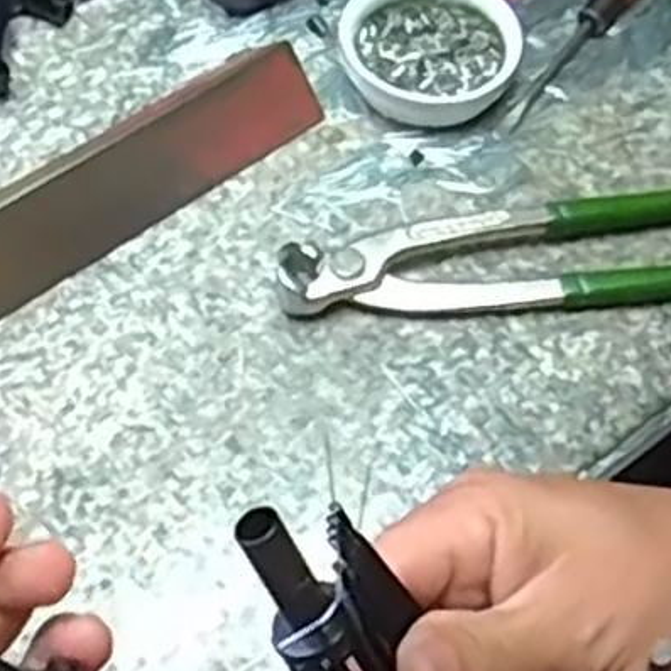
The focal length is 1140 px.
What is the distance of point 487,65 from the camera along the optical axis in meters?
0.46

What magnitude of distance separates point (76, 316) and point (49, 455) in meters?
0.05

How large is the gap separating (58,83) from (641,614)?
316 mm

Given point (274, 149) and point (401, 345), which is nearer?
point (401, 345)

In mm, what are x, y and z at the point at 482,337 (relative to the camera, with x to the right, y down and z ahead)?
(53, 0, 416)

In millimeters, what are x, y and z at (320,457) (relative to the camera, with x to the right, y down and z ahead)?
(-5, 40, 392)

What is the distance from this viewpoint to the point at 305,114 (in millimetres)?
465

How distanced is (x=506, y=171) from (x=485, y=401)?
4.11 inches

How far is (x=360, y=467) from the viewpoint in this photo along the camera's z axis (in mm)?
391

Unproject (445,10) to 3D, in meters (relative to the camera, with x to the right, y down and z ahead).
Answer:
(0.048, -0.140, 0.481)

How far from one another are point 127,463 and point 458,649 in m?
0.15

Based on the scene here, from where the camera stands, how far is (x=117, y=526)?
1.237ft

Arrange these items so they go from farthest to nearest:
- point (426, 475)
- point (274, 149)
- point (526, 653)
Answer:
point (274, 149)
point (426, 475)
point (526, 653)

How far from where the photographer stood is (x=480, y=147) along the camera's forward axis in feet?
1.51

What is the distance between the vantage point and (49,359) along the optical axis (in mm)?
407

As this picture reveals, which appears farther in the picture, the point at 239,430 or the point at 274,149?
the point at 274,149

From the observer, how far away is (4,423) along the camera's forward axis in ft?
1.29

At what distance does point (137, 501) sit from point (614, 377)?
0.561 ft

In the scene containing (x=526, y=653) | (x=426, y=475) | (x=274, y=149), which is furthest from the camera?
(x=274, y=149)

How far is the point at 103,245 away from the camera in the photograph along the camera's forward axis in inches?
16.90

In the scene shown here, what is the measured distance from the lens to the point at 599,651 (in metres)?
0.29

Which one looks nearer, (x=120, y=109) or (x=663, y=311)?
(x=663, y=311)

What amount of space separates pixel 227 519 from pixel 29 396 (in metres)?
0.08
